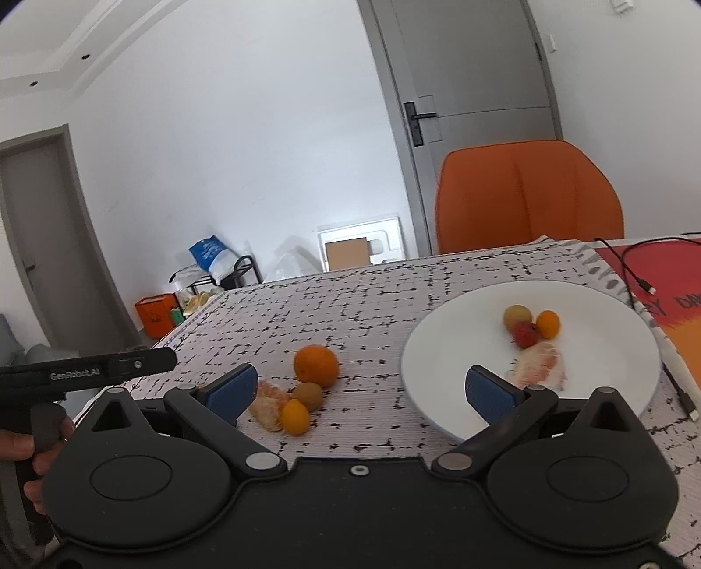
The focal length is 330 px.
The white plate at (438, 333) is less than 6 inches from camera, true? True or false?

False

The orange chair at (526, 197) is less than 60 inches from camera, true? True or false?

True

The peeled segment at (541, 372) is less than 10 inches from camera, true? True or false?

True

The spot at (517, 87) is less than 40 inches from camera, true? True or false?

False

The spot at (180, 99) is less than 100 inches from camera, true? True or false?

True

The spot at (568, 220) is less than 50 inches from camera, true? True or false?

True

